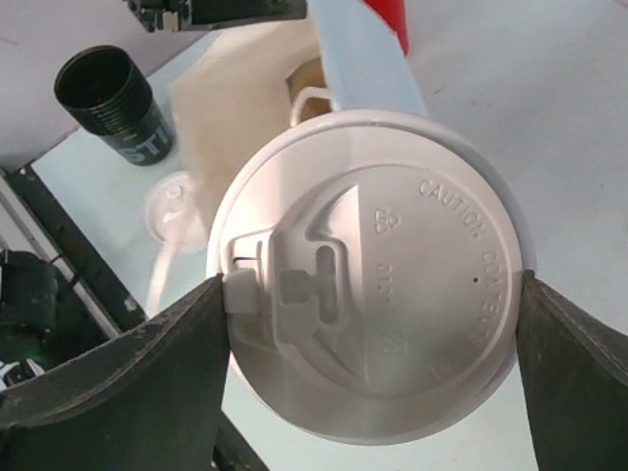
**Question:** Judging by depth only, is the surface at (95, 260) nearer to the viewer than the surface at (450, 317)? True or false?
**Answer:** false

